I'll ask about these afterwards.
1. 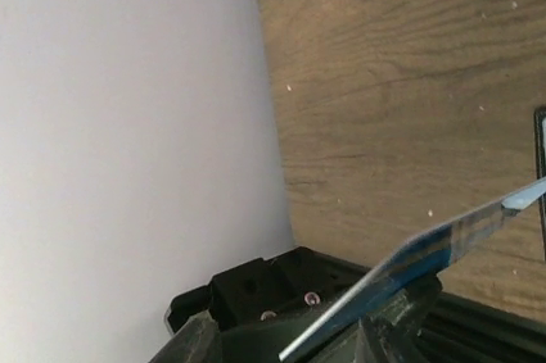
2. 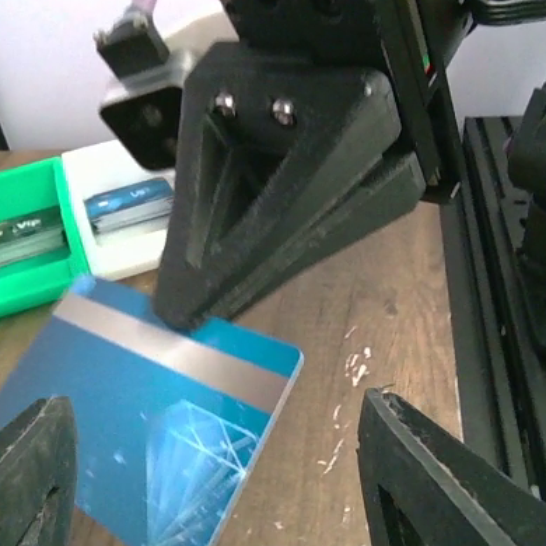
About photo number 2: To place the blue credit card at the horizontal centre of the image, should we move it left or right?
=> Right.
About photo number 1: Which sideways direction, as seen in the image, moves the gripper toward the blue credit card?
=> Right.
